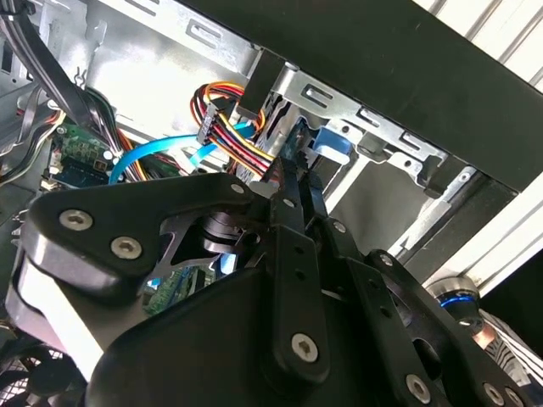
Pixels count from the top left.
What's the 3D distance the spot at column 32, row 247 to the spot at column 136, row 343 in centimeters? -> 3.0
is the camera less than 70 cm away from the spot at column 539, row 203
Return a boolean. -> True
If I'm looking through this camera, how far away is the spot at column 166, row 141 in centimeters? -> 19.5
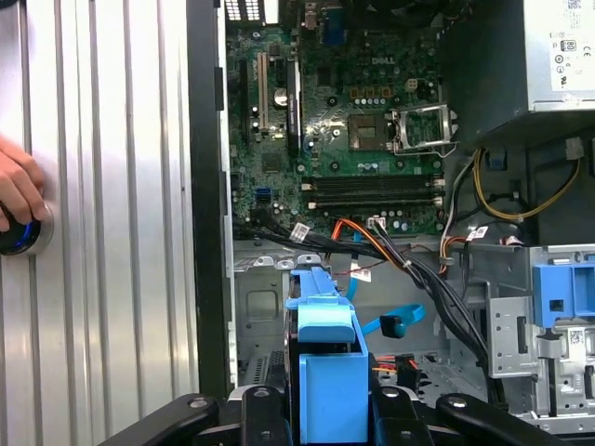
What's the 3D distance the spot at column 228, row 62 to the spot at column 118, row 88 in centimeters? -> 13.5
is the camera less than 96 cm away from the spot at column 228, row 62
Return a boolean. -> True
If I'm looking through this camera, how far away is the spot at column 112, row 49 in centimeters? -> 43.3
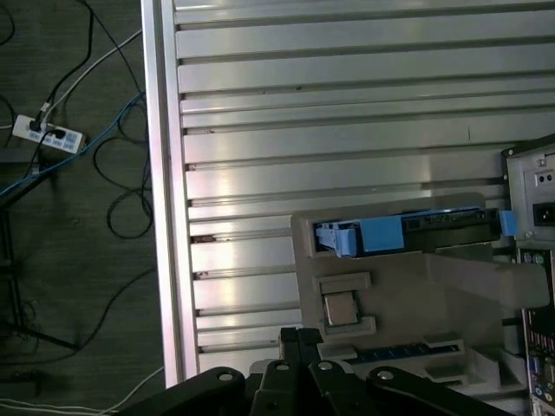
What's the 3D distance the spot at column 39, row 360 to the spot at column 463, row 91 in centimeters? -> 144.8
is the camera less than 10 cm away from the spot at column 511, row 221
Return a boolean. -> False
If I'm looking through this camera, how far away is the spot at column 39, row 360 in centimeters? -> 117.4
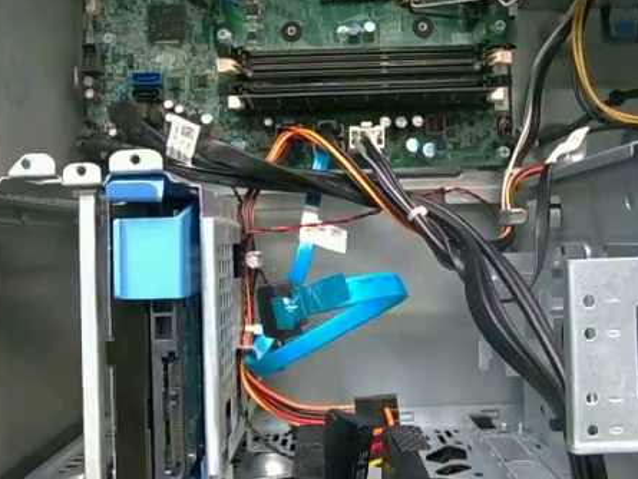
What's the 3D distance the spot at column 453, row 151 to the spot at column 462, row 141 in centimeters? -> 0.8
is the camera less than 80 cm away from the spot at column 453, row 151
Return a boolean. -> True
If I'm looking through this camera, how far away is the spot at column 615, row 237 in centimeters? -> 21.2
